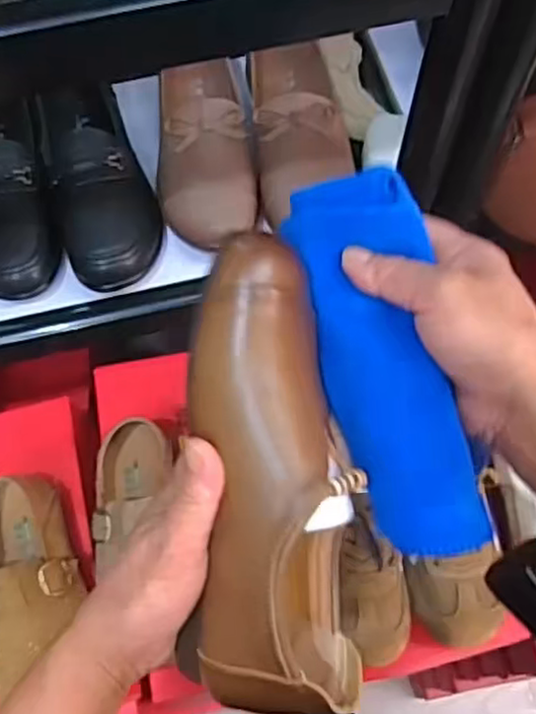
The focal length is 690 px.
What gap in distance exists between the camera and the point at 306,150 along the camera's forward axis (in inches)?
23.20

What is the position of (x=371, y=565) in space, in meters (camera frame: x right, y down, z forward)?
(0.091, 0.184, 0.608)

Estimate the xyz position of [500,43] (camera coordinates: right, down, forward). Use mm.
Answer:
(134, -180, 416)

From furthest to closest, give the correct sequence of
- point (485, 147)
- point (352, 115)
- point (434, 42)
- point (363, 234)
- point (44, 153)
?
point (352, 115) → point (44, 153) → point (485, 147) → point (434, 42) → point (363, 234)

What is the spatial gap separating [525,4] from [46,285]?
40.1 centimetres

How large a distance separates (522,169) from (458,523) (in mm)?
354

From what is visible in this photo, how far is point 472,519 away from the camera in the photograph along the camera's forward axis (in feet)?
1.088

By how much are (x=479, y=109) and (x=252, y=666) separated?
0.362 metres

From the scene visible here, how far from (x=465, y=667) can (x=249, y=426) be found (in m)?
0.708

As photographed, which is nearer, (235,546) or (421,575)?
(235,546)

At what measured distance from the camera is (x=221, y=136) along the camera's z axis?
57.8 centimetres

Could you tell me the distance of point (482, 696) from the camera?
3.834ft

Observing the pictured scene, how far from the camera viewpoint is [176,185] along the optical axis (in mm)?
591

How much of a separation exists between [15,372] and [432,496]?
0.750 metres

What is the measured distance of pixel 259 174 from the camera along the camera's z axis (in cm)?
59.6

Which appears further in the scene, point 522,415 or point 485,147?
point 485,147

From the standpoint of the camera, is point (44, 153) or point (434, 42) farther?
point (44, 153)

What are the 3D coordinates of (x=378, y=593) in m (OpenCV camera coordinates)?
(0.096, 0.206, 0.602)

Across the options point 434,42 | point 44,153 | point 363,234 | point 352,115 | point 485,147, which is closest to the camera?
point 363,234

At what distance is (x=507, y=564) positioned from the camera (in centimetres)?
33.7

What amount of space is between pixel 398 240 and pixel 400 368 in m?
0.065

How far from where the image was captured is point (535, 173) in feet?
1.888

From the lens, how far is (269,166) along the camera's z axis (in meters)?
0.590
